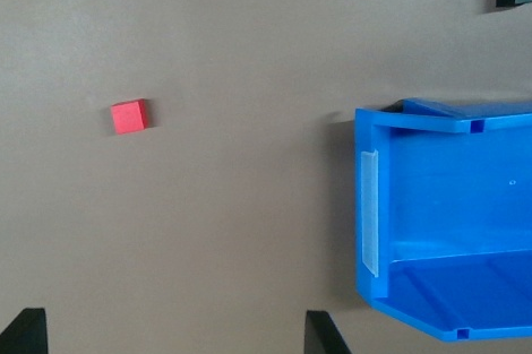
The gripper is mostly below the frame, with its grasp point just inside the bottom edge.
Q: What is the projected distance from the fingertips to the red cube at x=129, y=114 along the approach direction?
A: 15.0 inches
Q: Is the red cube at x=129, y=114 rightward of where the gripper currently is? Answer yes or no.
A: no
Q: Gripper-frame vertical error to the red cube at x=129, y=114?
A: up 4.0 inches
